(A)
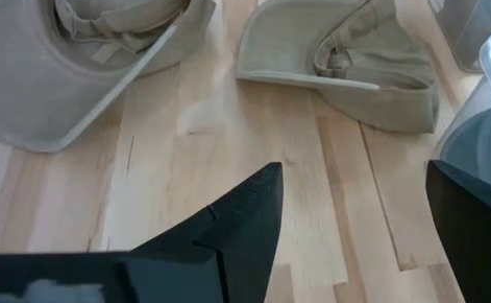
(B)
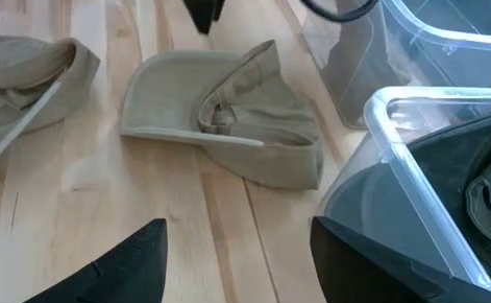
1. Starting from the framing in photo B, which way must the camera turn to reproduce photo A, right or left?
Left
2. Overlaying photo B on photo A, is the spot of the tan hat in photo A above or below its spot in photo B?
Above
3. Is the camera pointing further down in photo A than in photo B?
Yes
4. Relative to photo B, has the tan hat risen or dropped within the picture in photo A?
Risen
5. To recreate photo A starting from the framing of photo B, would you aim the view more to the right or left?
Left
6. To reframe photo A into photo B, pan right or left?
Right
